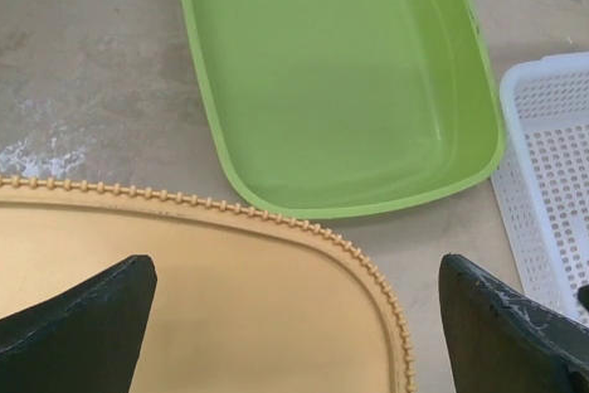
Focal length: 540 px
From the fingertips, the distance to the green tub located at (x=342, y=62) comes to four hundred forty-eight millimetres.
The off-center distance of the tray located at (x=272, y=389) from the gripper centerline is eleven millimetres left.
